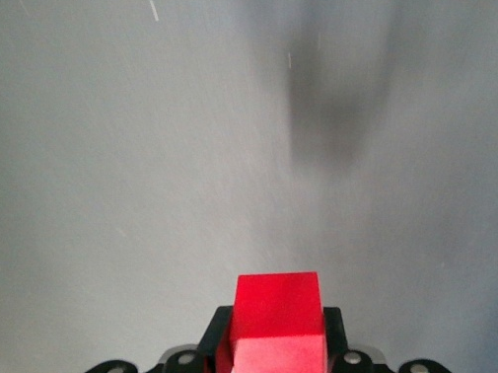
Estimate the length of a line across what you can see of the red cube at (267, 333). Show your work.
Physical size ≈ 3.4 cm
Edge pixels: (230, 336), (323, 331)
Size in the image = √((323 - 230)² + (336 - 331)²) = 93 px
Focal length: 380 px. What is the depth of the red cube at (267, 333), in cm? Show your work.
Distance = focal length × physical size / size in the image = 380 × 3.4 / 93 = 13.9 cm
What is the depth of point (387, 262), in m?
0.277
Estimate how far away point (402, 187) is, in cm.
24.3
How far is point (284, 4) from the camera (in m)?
0.185
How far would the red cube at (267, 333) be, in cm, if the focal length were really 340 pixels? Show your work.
Distance = focal length × physical size / size in the image = 340 × 3.4 / 93 = 12.4 cm
